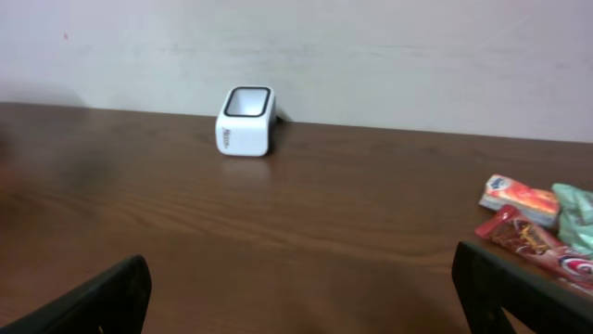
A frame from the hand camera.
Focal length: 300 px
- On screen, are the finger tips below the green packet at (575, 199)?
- yes
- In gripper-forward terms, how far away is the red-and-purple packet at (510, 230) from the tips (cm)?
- 18.9 centimetres
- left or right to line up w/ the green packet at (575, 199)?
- right
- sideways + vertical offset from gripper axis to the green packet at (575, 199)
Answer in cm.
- 31.7 centimetres right, then 10.2 centimetres down
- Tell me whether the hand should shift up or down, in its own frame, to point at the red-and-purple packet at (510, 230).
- down
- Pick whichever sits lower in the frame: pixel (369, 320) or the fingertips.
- pixel (369, 320)
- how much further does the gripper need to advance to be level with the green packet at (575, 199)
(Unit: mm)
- 221 millimetres
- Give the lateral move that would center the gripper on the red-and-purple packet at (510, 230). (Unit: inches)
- 9.0 inches right
